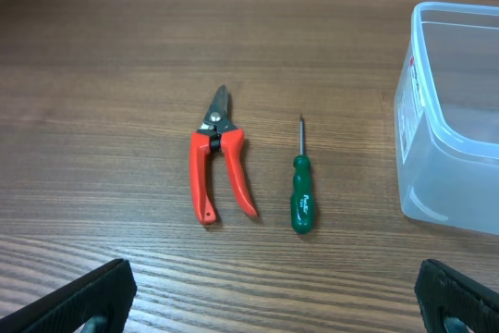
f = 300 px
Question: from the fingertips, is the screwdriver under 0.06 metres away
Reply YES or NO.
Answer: NO

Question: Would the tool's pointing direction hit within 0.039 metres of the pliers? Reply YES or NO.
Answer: NO

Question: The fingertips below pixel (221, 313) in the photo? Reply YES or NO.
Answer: NO

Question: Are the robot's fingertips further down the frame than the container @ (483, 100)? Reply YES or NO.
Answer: YES

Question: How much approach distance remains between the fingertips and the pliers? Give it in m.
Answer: 0.199 metres

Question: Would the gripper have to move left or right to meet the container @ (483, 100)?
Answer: Right

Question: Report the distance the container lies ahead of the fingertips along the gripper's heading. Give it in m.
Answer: 0.248 metres

